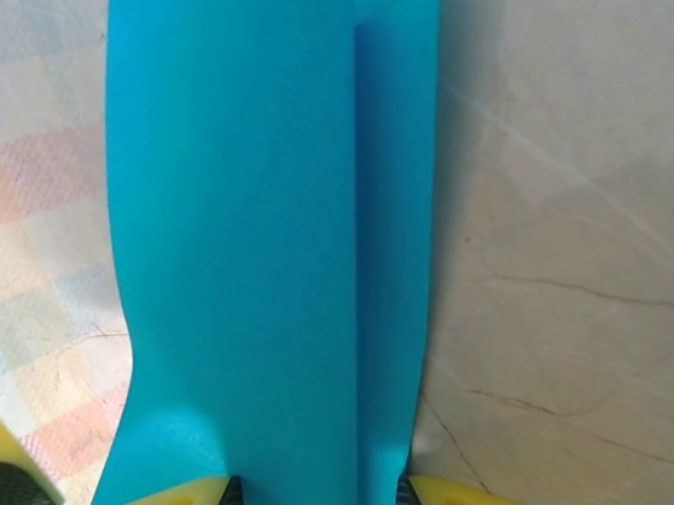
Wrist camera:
Tell me the distance from the viewpoint to the paper at (246, 231). Reply in plain English. Seen from the camera, the paper at (246, 231) lies at a depth of 74mm.
Please determine how far apart the surface at (298, 214) and the surface at (461, 80) are. Reply in plain English. As the crow flies, the surface at (298, 214) to the surface at (461, 80) is 24mm.
What's the camera's distance to the surface at (432, 214)? Reply in plain English. Relative to the camera, the surface at (432, 214) sits at a depth of 69mm.
I want to know how far the surface at (321, 251) is from the paper at (246, 231). Reply in plain English. The direct distance between the surface at (321, 251) and the paper at (246, 231) works out to 10mm.
